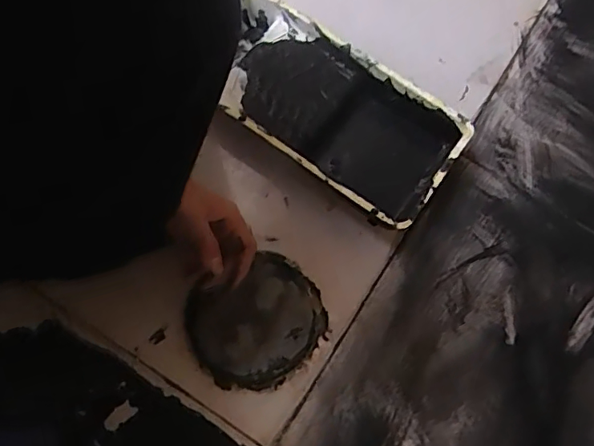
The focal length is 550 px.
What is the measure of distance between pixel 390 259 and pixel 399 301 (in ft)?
0.167

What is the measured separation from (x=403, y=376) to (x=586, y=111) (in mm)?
418

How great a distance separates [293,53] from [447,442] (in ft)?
1.597

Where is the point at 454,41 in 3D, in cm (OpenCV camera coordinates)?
(21.3, -24.6, 74.5)

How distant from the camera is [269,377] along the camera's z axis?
1.929 feet

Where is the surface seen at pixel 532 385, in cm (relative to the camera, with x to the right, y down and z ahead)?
(25.8, 17.8, 60.3)

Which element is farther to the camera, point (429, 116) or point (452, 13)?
point (452, 13)

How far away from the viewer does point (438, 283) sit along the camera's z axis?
25.14 inches

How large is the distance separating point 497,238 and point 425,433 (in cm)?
24.4

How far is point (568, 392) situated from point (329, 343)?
262 millimetres

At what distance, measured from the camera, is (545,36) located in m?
0.763

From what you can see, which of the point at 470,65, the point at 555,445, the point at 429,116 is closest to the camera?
the point at 555,445

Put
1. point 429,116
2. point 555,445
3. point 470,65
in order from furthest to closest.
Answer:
point 470,65
point 429,116
point 555,445

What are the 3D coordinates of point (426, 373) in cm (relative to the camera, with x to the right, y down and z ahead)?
(14.3, 16.6, 60.7)

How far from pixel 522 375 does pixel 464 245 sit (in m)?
0.159

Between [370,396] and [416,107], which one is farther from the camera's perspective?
[416,107]

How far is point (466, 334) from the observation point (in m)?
0.622

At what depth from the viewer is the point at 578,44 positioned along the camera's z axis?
0.762 m

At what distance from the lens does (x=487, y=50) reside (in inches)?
29.39

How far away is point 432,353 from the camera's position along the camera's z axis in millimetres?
614

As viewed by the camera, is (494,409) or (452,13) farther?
(452,13)

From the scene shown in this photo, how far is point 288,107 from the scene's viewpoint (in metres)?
0.666

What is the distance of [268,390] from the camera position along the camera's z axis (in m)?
0.597
